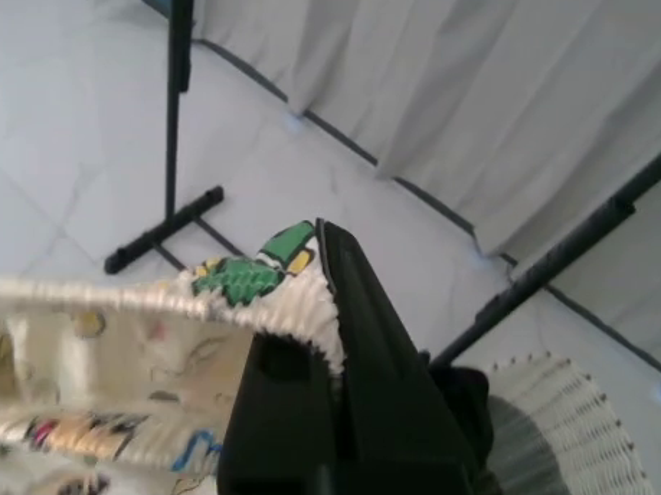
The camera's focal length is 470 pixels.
distance camera the spot at pixel <343, 190>
Answer:
Maybe 1.5 meters.
How far is it from the spot at pixel <223, 25> over to the spot at pixel <307, 52>?
Answer:
Around 0.4 meters.
3 meters — is the spot at pixel <655, 418> closer than that to the camera? Write 1 for yes and 0 for no.
Answer:
1
Is distance camera to the spot at pixel <307, 52> smaller than 0.7 meters? Write 1 for yes and 0 for no.
Answer:
0
Looking at this photo, what's the depth of the spot at pixel <185, 144>?
Answer:
I'd say 1.4 meters.
